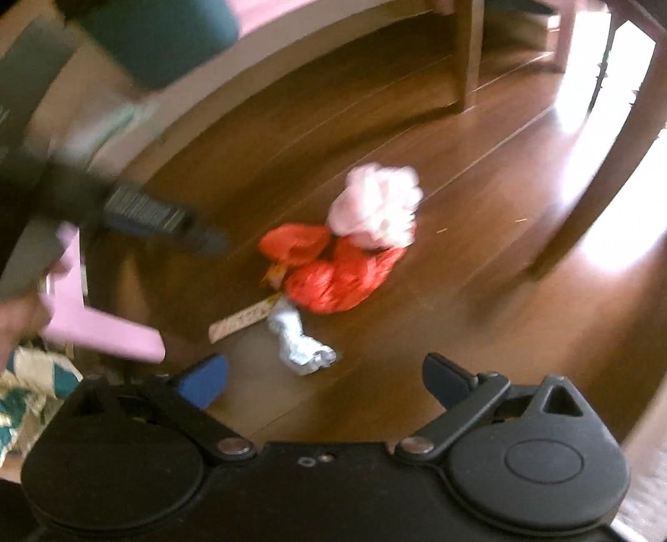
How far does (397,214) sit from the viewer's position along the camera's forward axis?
395 mm

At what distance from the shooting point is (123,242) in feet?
2.259

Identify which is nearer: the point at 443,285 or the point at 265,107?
the point at 443,285

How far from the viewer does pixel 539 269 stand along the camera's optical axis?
35.7cm

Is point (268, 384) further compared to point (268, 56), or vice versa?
point (268, 56)

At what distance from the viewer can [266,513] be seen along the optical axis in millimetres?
39

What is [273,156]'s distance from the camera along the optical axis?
57.8 cm

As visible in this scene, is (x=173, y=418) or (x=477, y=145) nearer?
(x=173, y=418)

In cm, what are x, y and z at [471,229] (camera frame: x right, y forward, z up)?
(21.6, 43.3, 8.6)

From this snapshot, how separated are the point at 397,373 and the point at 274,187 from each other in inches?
15.43

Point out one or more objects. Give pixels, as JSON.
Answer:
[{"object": "dark teal bin", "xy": [162, 38]}, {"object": "pink panel", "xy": [100, 317]}]

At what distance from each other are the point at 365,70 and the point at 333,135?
22.1 centimetres

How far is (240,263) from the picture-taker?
0.539m

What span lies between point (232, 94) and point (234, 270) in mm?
465

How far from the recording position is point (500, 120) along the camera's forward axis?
47.0 centimetres

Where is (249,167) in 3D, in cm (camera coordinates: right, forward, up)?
(-16.5, 58.8, 24.2)

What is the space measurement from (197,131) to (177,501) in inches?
32.30

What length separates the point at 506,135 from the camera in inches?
18.03
